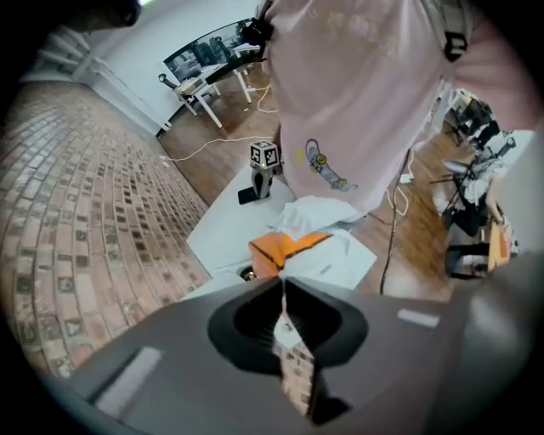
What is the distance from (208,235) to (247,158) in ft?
4.668

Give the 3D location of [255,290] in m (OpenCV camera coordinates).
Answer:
(-0.013, 0.051, 0.079)

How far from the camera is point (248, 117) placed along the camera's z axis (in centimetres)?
192.3

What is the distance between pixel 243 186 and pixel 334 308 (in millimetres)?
663

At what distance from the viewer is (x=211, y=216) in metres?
0.657

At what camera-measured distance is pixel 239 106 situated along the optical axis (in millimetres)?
2048

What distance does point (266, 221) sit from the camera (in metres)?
0.597

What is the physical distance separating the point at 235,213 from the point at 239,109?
2548mm

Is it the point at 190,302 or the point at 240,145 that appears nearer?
the point at 190,302

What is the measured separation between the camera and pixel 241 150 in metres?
1.763

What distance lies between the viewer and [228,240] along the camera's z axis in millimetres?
611

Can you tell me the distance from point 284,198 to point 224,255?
0.405 meters

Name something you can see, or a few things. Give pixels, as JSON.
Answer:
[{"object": "tissue", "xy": [316, 213]}, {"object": "orange container", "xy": [284, 250]}]

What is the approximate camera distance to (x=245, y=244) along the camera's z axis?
0.591m

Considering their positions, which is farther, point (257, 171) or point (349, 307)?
point (257, 171)

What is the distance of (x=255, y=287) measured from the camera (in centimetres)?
8.3

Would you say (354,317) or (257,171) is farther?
(257,171)

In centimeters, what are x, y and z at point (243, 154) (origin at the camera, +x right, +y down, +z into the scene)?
(-46.4, -90.5, 174.3)
